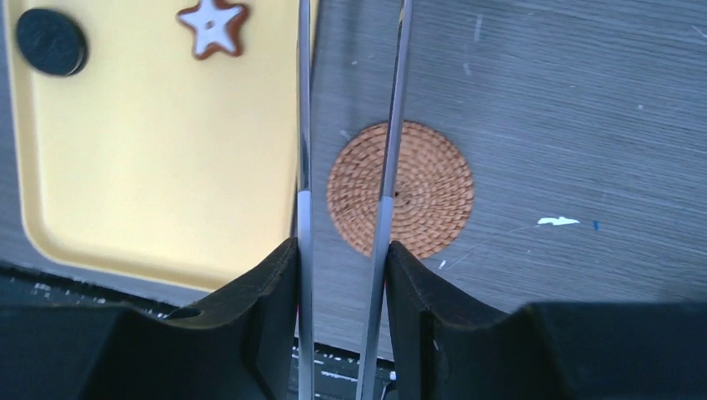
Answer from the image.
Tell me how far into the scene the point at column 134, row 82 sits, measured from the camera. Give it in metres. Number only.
0.266
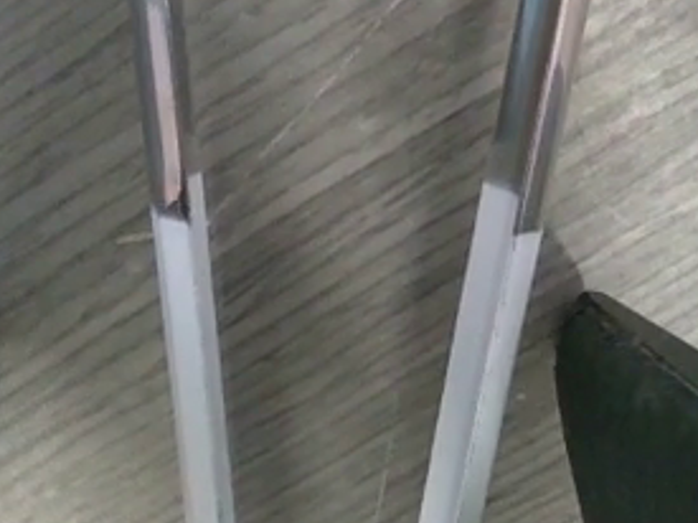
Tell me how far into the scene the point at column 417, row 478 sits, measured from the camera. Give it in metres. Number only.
0.160
